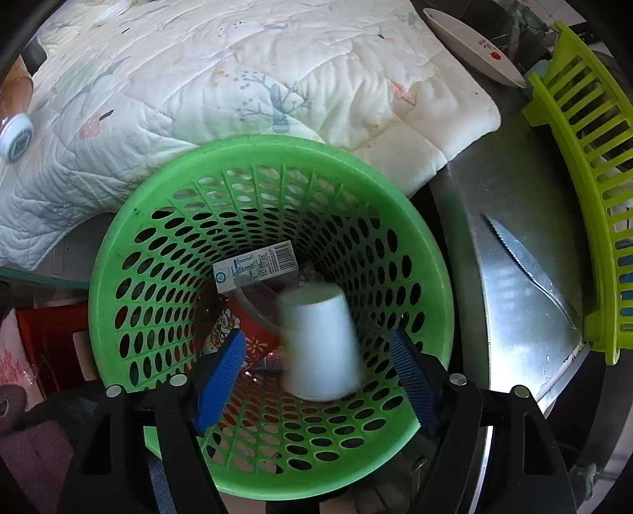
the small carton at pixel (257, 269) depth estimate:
11.4 inches
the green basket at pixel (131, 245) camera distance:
5.8 inches
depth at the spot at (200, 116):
5.0 inches
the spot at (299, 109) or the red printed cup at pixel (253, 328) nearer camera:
the spot at (299, 109)
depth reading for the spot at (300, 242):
12.3 inches
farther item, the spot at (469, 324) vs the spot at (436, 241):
the spot at (436, 241)
